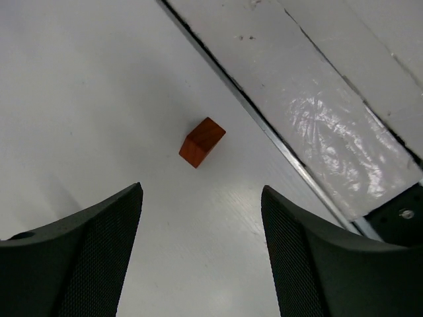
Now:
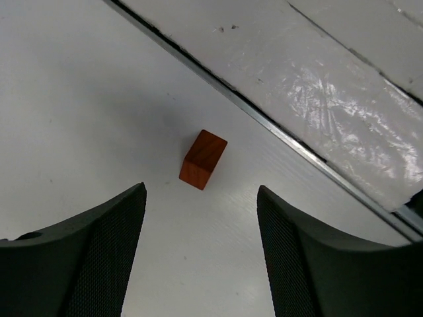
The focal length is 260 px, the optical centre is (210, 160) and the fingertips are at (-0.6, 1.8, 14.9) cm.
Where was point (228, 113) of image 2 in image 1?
[231, 108]
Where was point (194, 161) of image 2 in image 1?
[194, 139]
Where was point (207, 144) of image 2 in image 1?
[208, 129]
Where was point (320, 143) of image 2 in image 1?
[303, 149]
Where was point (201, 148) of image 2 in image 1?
[202, 131]
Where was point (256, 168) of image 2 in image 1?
[245, 160]
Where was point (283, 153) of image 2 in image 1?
[270, 152]
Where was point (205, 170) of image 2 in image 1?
[202, 149]
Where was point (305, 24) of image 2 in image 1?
[310, 47]
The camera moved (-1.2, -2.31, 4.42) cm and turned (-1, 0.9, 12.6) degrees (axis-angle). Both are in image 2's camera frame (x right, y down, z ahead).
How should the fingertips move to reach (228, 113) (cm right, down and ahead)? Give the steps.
In image 1: (231, 108)
Lens distortion: small
With the camera's turn undone = (231, 108) rotated by (1, -0.9, -12.6) degrees = (215, 100)
Parallax in x = 215 - 228 = -13 px
Pixels from centre = 215 - 210 = 5 px
Depth = (focal length * move right - pixels from centre * move ahead) / parallax = (260 * (-1.2) - 5 * 4.42) / (-13) = (-312 - 22.1) / (-13) = -334.1 / (-13) = 25.7 cm
Right of the camera = (x - centre x) * depth / focal length = (228 - 210) * 25.7 / 260 = 1.8 cm
Down from the camera = (y - centre y) * depth / focal length = (113 - 160) * 25.7 / 260 = -4.6 cm
From the fingertips = (right, down, depth) - fingertips = (1.8, -4.6, 25.7) - (-0.6, 1.8, 14.9) = (2.4, -6.4, 10.8) cm
Is that point where the fingertips would close? no
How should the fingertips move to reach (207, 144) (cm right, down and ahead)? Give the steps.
In image 1: (208, 129)
Lens distortion: small
With the camera's turn undone = (208, 129) rotated by (1, -0.9, -12.6) degrees = (197, 126)
Parallax in y = 126 - 144 = -18 px
Pixels from centre = 126 - 160 = -34 px
Depth = (focal length * move down - pixels from centre * move ahead) / parallax = (260 * (-2.31) - (-34) * 4.42) / (-18) = (-600.6 - (-150.28)) / (-18) = -450.32 / (-18) = 25.0 cm
Right of the camera = (x - centre x) * depth / focal length = (207 - 210) * 25.0 / 260 = -0.3 cm
Down from the camera = (y - centre y) * depth / focal length = (144 - 160) * 25.0 / 260 = -1.5 cm
From the fingertips = (right, down, depth) - fingertips = (-0.3, -1.5, 25.0) - (-0.6, 1.8, 14.9) = (0.3, -3.3, 10.1) cm
Is that point where the fingertips would close? no
